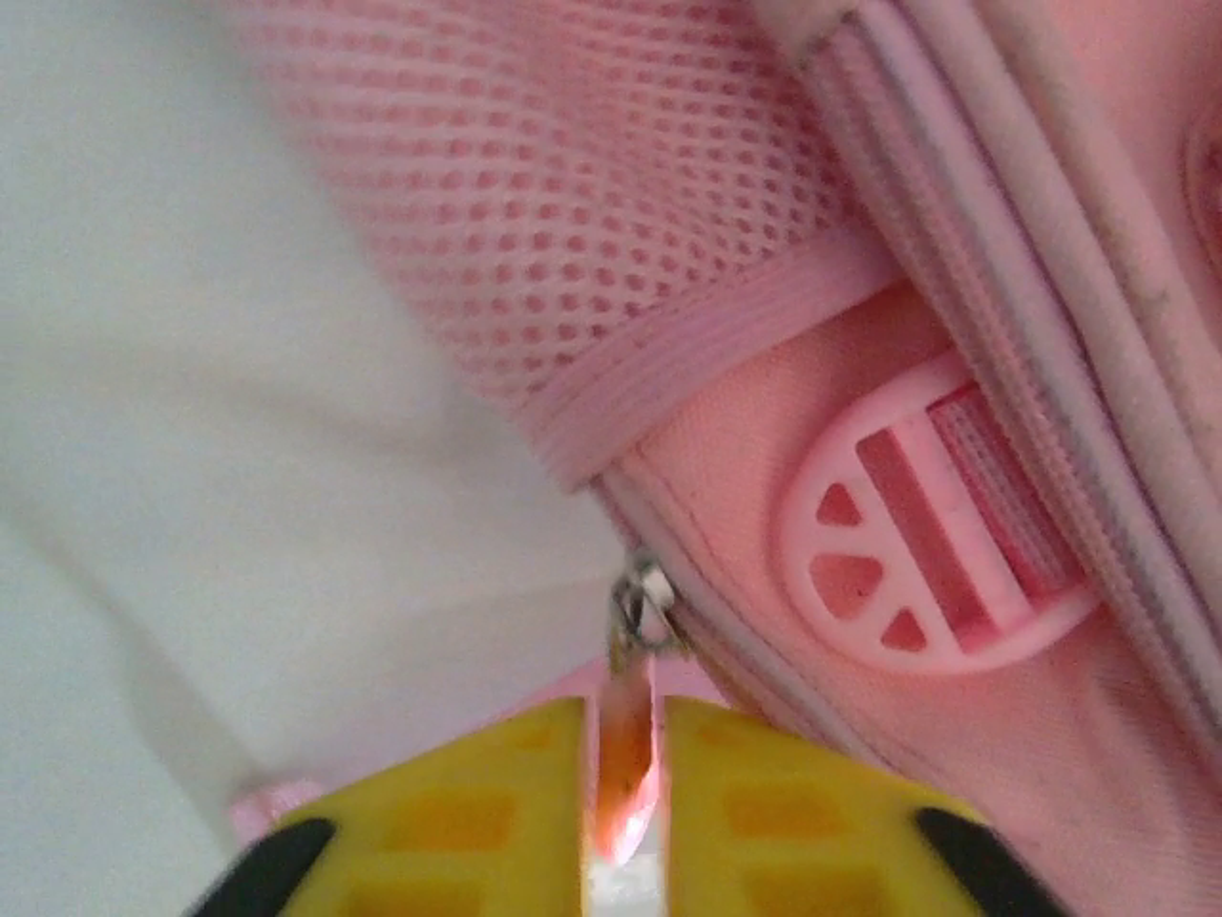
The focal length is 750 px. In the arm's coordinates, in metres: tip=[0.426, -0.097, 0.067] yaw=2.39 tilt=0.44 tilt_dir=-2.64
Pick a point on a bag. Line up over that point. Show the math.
Bag: pixel (837, 285)
Going straight down, the gripper lands at: (624, 736)
Gap right in the picture ≈ 0.024 m
Gap up in the picture ≈ 0.054 m
Picture right, in the arm's axes = (cos(yaw), sin(yaw)) = (cos(2.39), sin(2.39)) = (-0.731, 0.683)
Picture up, in the arm's axes = (-sin(yaw), cos(yaw)) = (-0.683, -0.731)
Move = gap right · picture right + gap up · picture up = 0.024 · (-0.731, 0.683) + 0.054 · (-0.683, -0.731) = (-0.054, -0.023) m
Goal = tip + move = (0.426, -0.097) + (-0.054, -0.023) = (0.372, -0.120) m
Distance to move = √((-0.054)² + (-0.023)²) = 0.059 m
Lined up already (within 0.02 m)? 0.059 ≥ 0.02, so no
